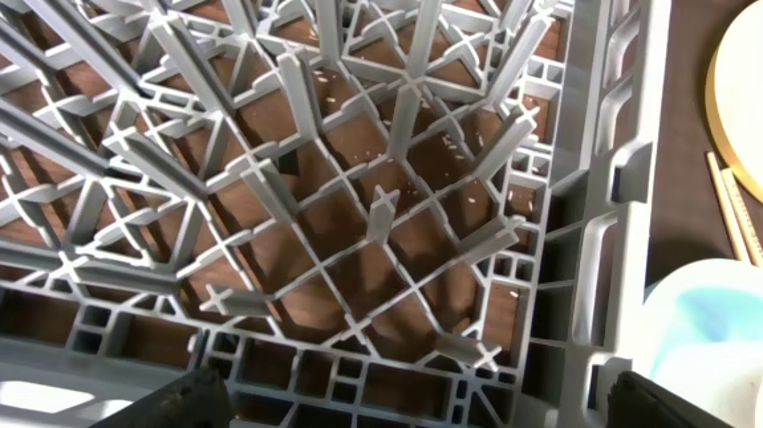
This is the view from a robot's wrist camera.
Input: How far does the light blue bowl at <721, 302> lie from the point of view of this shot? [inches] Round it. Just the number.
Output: 10
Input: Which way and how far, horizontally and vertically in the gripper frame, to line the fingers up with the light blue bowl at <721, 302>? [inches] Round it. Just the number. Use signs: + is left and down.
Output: -7, 3
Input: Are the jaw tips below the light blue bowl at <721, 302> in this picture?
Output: yes
